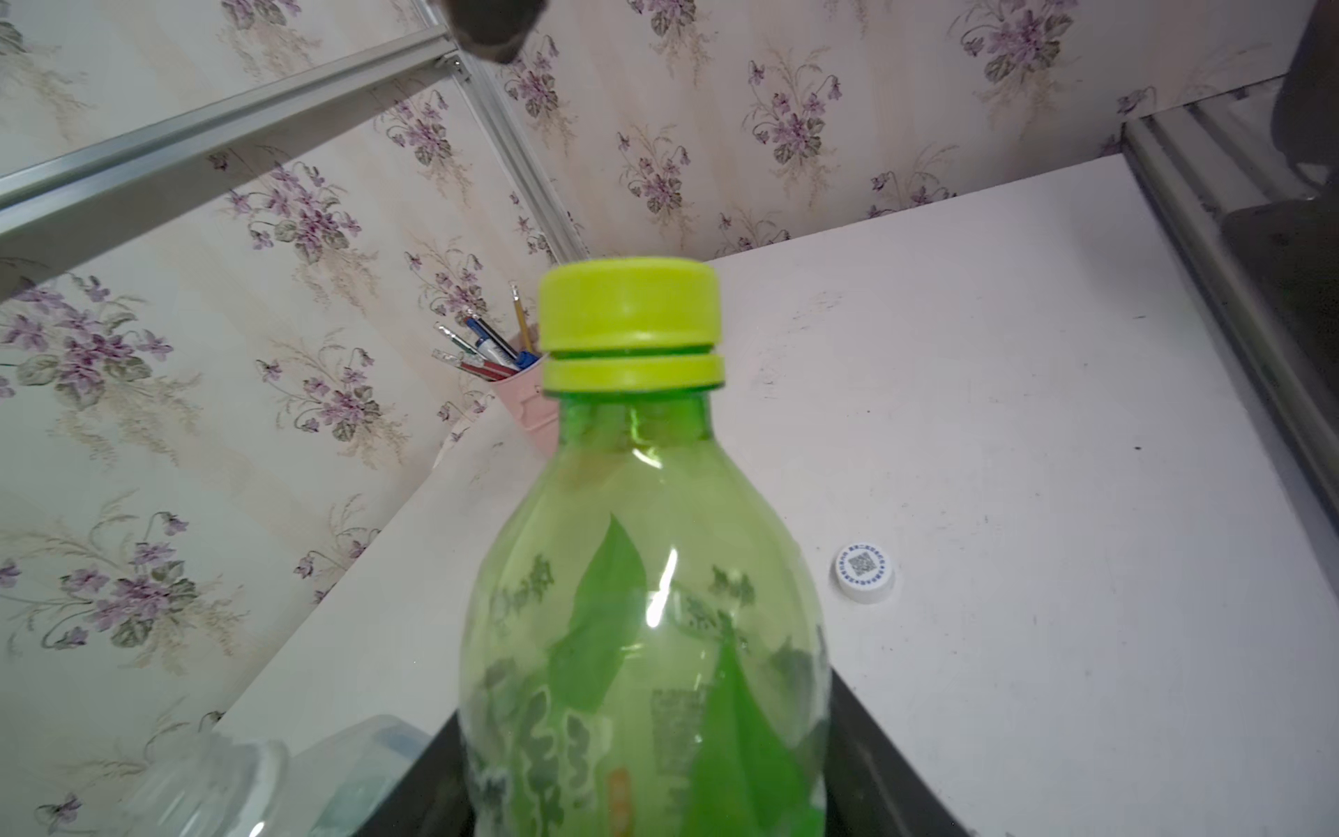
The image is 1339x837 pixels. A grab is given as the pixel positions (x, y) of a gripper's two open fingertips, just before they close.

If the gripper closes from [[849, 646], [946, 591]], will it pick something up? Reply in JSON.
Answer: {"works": false, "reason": "misses"}

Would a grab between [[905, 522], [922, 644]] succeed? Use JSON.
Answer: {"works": false, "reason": "misses"}

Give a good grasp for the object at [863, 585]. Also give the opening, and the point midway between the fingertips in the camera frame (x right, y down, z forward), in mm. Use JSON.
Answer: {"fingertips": [[817, 583], [912, 564]], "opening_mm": 52, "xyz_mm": [115, 86, 266]}

